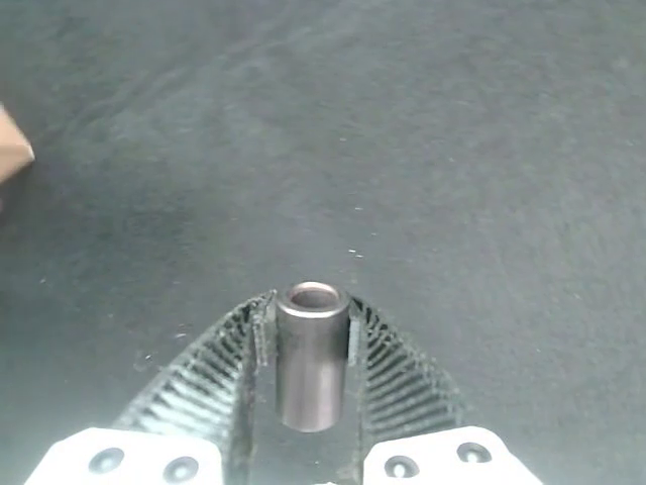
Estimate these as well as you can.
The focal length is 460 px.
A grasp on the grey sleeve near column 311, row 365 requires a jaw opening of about 19 millimetres.
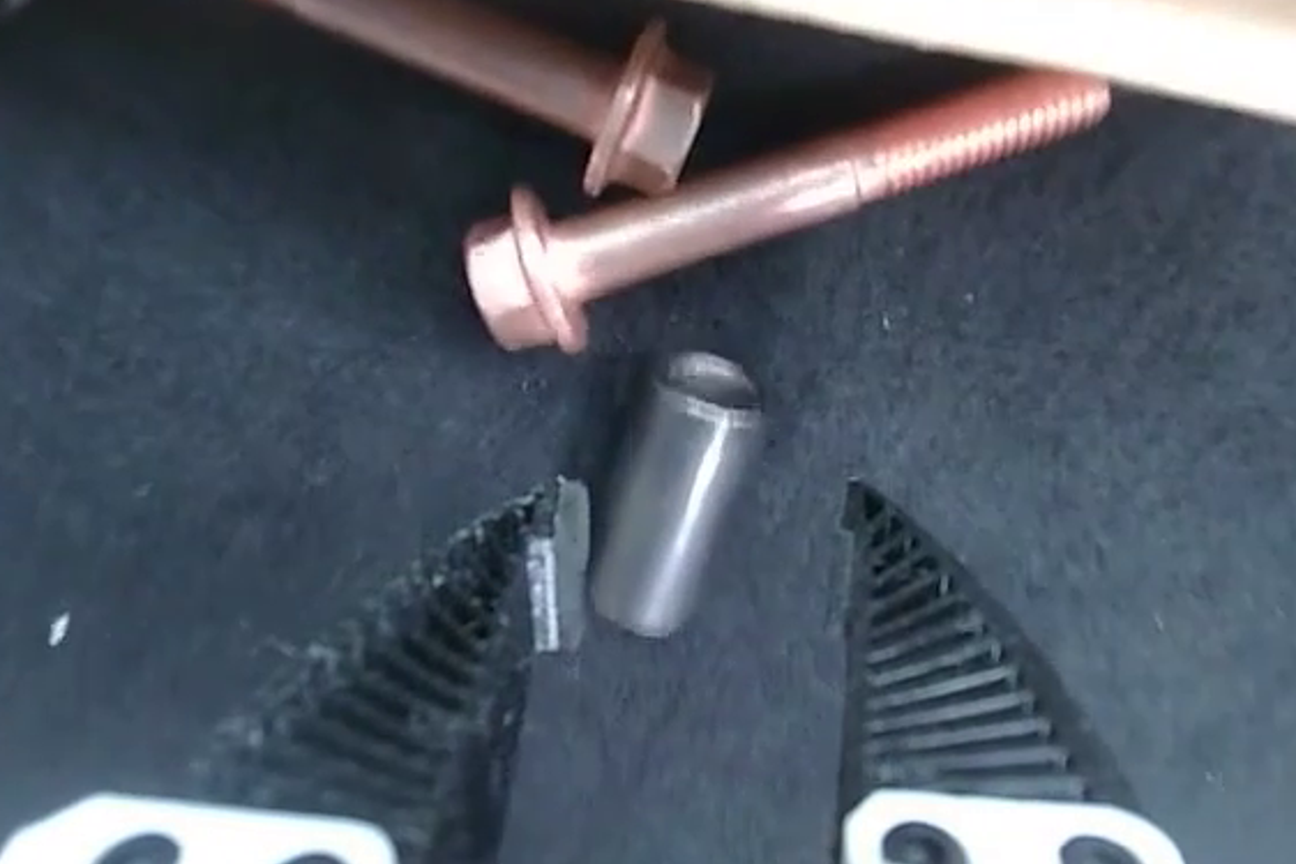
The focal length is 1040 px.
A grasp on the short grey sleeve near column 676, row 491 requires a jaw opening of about 18 millimetres.
